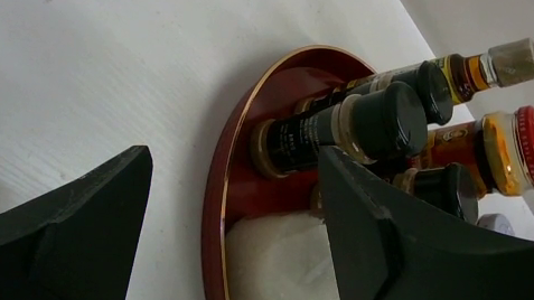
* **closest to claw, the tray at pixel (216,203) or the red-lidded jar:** tray
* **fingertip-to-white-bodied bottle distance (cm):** 10
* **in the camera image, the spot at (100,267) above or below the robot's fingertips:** below
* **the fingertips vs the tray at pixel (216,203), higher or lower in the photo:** higher
